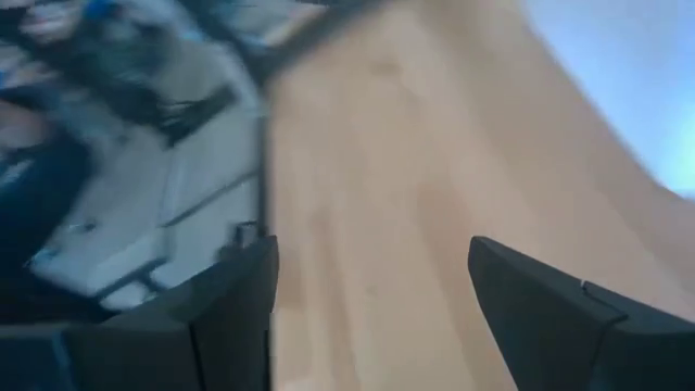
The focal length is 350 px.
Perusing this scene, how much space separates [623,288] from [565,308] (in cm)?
21.5

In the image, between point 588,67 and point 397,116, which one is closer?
point 588,67

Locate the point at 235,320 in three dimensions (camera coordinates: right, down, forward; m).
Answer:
(-0.023, 0.026, 0.072)

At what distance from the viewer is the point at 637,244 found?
23.4cm

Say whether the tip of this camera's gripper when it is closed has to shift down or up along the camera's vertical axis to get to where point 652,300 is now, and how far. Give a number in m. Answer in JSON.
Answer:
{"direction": "down", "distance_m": 0.045}

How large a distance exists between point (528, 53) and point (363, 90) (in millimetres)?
213

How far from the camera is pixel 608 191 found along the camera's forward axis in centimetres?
26.0

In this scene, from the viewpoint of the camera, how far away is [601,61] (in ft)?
1.031

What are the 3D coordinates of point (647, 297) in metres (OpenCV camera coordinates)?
(0.188, 0.062, 0.217)

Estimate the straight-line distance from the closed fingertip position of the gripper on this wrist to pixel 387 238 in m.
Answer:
0.243

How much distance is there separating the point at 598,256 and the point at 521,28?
0.277 metres

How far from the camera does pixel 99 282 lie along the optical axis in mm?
758

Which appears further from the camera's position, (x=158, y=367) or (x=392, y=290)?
(x=392, y=290)

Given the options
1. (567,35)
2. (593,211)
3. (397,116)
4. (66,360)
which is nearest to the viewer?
(66,360)

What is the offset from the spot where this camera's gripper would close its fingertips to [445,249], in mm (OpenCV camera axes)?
(76, 27, 200)

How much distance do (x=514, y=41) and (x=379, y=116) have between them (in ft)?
0.567

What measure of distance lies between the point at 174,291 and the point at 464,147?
1.087 feet

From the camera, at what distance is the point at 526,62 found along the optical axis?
1.199ft

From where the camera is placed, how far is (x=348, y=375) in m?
0.298

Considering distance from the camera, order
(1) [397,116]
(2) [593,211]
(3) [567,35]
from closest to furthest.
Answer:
(2) [593,211] < (3) [567,35] < (1) [397,116]

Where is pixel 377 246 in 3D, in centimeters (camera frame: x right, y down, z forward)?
(3.0, 4.9, 35.1)

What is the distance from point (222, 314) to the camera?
0.217ft

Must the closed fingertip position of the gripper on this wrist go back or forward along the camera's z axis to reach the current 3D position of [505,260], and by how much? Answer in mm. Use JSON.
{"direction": "back", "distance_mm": 23}

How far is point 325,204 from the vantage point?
16.70 inches

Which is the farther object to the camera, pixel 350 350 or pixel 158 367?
pixel 350 350

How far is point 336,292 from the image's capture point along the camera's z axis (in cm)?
35.0

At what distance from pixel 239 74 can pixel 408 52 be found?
0.319 metres
